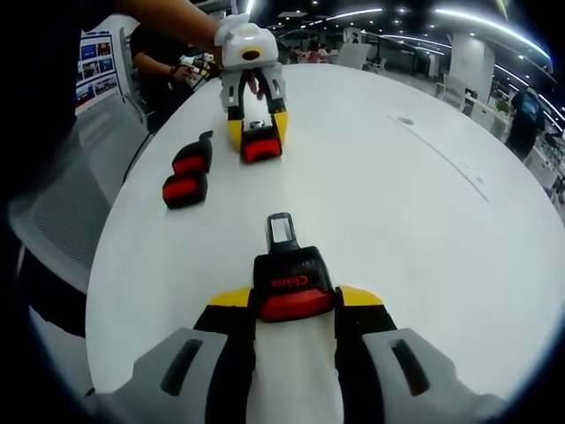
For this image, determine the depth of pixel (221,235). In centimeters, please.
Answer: 16.4 centimetres
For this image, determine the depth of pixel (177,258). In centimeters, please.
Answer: 14.9 centimetres
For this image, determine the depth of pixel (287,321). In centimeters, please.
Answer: 11.1 centimetres
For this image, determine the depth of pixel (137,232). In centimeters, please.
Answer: 17.3 centimetres
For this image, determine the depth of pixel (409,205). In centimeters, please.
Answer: 17.1 centimetres
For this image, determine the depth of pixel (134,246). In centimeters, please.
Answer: 15.9 centimetres
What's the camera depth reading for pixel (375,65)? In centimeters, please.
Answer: 339.0 centimetres
